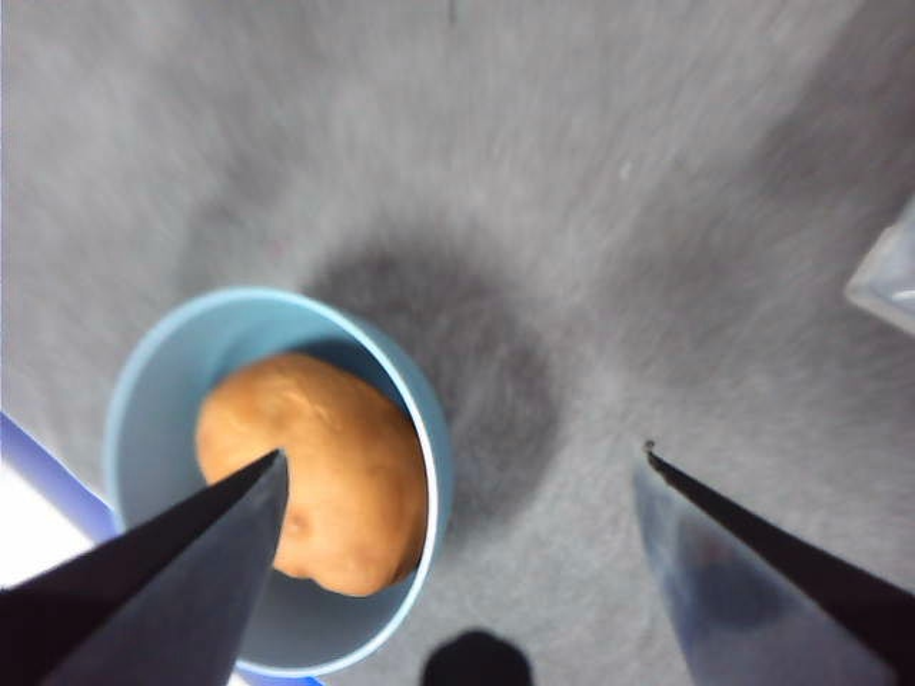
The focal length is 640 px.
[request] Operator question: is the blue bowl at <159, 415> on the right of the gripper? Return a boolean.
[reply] False
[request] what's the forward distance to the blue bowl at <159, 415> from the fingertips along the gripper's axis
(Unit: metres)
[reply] 0.089 metres
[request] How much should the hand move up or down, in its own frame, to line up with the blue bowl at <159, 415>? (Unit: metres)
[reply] Down: 0.035 metres
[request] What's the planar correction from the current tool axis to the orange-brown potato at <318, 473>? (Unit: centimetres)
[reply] Left: 4.5 centimetres, down: 3.5 centimetres
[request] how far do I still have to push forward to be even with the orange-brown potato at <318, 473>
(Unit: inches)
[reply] 2.0 inches
